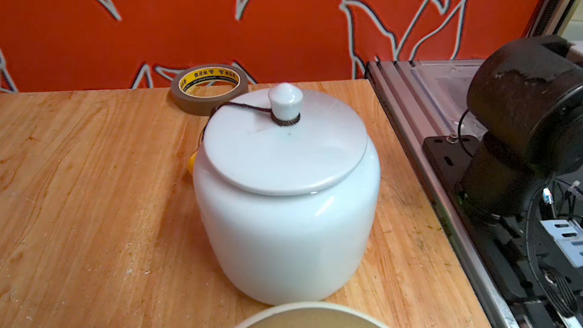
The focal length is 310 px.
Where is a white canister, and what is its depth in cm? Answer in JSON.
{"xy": [288, 182], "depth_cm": 16.2}
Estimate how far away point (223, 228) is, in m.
0.181
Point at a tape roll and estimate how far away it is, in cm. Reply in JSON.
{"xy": [206, 74], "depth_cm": 45.1}
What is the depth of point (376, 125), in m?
0.404
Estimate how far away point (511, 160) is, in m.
0.251
